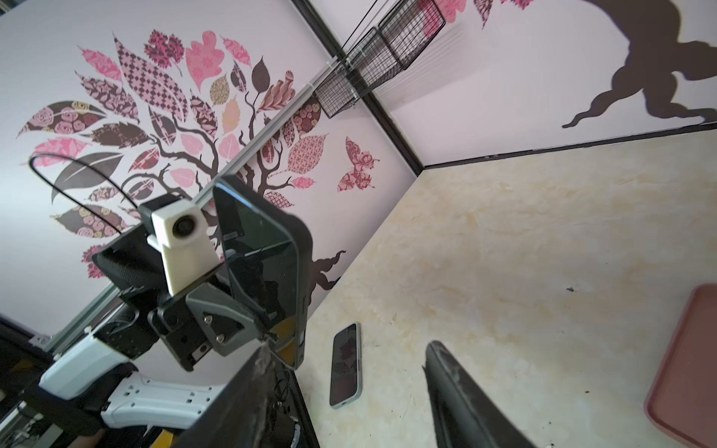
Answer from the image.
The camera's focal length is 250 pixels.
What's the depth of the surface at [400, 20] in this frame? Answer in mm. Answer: 570 mm
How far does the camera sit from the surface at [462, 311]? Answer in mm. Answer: 426 mm
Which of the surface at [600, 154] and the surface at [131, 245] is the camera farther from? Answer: the surface at [600, 154]
